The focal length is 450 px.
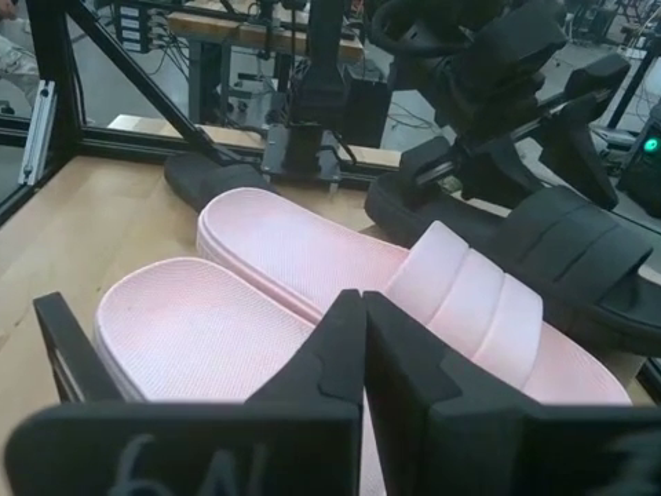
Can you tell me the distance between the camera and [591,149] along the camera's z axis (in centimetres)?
31.3

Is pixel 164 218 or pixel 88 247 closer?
pixel 88 247

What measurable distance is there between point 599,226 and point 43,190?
64.0 cm

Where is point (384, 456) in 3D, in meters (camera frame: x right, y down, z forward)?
(0.010, 0.039, 0.083)

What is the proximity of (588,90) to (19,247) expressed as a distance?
0.571 metres

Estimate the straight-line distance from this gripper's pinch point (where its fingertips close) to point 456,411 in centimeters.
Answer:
5.3

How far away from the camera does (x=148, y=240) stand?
54.0cm

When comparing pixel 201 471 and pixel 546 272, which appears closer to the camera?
pixel 201 471

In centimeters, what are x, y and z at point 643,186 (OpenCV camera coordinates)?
(223.2, -43.7, 321.7)

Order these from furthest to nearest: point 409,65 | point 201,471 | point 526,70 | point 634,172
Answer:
point 634,172 > point 409,65 > point 526,70 > point 201,471

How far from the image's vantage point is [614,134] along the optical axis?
12.039 feet

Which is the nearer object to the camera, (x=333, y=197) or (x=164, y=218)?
(x=164, y=218)

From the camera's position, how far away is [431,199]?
1.113ft

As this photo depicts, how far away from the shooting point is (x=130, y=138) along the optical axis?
71.7 cm

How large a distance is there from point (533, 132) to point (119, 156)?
1.981 ft

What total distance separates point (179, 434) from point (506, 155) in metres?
0.323

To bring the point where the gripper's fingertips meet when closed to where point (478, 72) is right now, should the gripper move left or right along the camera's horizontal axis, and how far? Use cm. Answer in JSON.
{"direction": "right", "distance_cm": 9.7}

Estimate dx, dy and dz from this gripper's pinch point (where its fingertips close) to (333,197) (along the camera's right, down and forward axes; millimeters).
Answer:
(-3, -97, 595)

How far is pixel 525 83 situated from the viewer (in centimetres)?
32.1

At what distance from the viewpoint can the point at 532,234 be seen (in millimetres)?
277

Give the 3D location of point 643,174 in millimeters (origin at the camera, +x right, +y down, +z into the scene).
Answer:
(2235, -526, 3220)

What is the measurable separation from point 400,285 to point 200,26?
1916 mm

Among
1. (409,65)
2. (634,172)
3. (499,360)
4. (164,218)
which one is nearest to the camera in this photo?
(499,360)

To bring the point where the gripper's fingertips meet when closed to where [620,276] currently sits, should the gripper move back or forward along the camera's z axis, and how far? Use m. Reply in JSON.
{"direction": "forward", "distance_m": 0.153}

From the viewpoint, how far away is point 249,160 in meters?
0.730

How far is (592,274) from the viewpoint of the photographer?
261 mm
